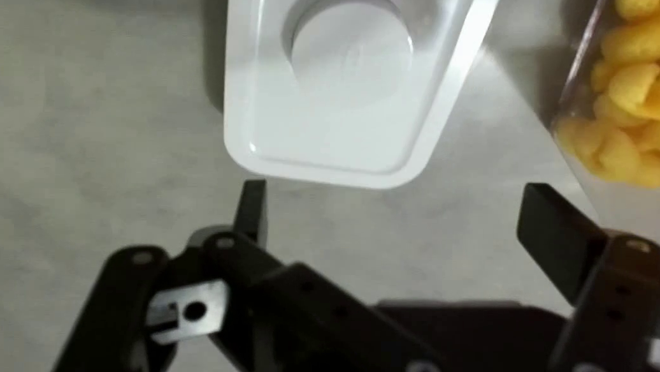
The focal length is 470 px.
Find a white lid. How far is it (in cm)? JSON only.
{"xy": [341, 129], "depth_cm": 26.5}
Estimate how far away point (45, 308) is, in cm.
40.8
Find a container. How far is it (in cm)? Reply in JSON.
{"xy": [592, 28], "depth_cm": 22.5}
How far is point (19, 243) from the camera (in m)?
0.352
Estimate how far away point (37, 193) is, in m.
0.316
